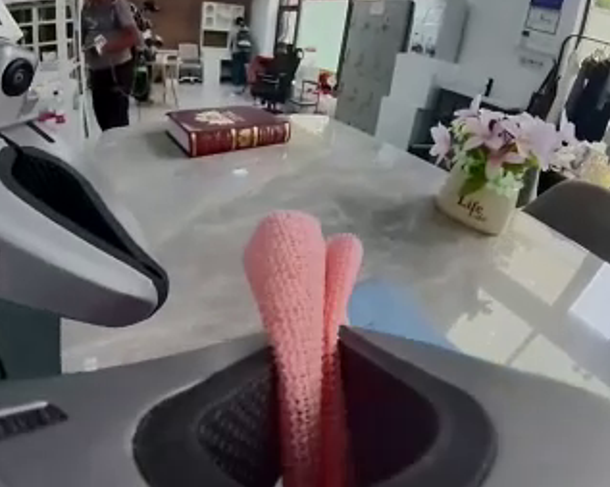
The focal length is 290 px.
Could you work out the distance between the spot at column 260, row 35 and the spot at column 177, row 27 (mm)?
1716 millimetres
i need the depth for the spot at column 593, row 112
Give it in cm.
144.7 centimetres
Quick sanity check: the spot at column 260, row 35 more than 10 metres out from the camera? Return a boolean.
false
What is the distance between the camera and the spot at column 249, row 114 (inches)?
23.5 inches
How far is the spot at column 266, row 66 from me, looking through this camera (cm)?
377.0 centimetres
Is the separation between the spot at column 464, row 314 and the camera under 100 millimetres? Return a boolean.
false
